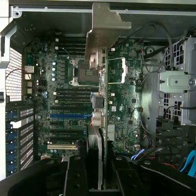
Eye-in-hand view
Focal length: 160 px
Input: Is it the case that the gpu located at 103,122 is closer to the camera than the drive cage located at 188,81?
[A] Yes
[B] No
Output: A
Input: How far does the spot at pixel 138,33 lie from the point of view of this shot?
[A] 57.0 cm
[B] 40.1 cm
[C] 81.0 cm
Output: B
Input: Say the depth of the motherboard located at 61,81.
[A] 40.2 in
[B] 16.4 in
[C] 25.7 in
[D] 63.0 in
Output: B
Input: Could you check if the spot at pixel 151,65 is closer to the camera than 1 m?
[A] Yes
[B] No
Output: A
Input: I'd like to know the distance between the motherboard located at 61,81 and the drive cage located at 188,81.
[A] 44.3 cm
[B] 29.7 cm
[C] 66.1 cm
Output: B
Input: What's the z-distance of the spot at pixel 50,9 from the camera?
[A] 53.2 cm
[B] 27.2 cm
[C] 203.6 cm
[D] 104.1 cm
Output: B
